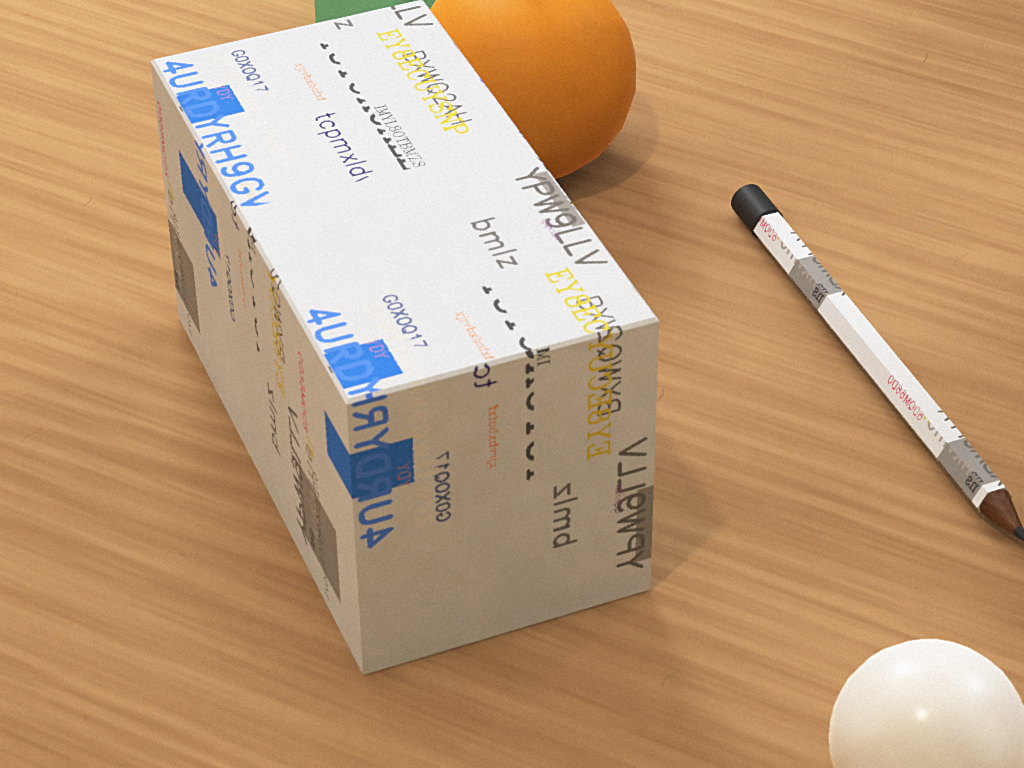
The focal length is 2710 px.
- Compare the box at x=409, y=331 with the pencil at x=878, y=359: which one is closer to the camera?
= box
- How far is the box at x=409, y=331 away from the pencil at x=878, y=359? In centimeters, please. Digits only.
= 14.9
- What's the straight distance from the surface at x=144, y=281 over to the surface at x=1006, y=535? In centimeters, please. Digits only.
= 22.9
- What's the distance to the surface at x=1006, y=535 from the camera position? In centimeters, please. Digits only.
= 61.8
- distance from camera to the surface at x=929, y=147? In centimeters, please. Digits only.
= 73.8
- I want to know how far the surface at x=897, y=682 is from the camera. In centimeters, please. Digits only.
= 53.0
